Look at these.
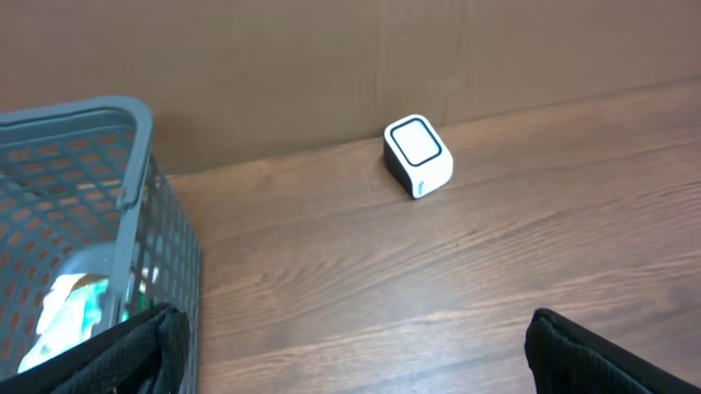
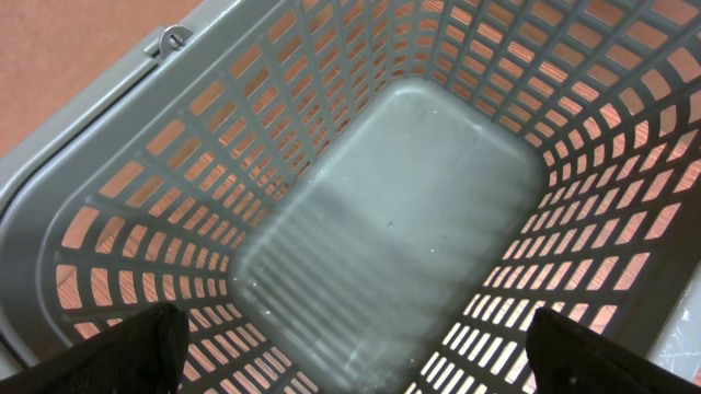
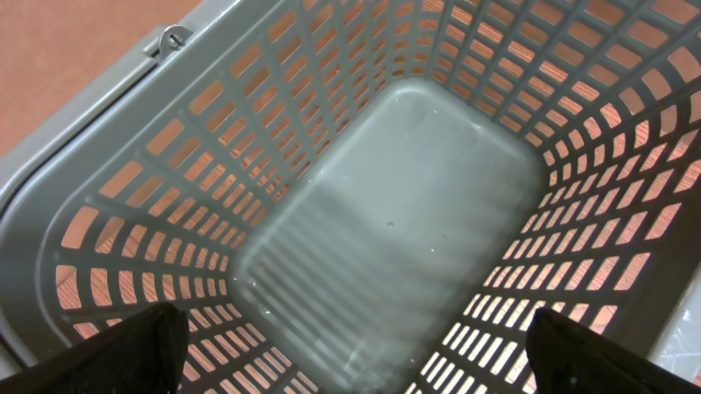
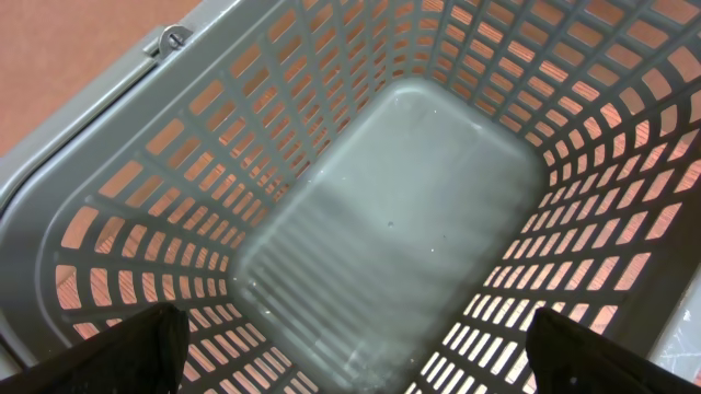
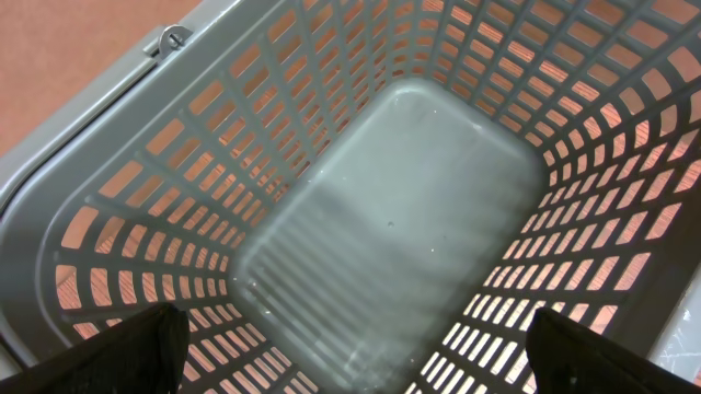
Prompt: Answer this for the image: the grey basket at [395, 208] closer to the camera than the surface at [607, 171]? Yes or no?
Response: no

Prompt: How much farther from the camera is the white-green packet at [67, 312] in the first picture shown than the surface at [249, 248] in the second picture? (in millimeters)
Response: 104

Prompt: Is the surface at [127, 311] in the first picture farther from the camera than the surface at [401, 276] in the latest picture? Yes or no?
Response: no

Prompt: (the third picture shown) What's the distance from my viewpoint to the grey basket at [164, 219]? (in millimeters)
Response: 237

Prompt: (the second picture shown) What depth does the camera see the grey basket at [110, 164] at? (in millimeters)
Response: 176

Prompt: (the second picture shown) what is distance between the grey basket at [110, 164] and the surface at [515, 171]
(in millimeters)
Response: 367

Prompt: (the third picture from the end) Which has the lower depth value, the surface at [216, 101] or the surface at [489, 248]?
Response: surface at [216, 101]

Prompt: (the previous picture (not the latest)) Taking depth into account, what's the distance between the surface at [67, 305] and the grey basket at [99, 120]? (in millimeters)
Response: 102

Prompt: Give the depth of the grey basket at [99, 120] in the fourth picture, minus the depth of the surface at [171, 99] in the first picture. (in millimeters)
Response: -441

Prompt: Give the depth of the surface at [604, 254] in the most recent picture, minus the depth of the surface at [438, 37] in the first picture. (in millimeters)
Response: -379

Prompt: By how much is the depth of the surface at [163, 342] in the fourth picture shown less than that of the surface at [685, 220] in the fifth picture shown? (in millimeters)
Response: 82

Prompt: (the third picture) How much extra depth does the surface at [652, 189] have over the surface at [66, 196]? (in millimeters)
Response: 53

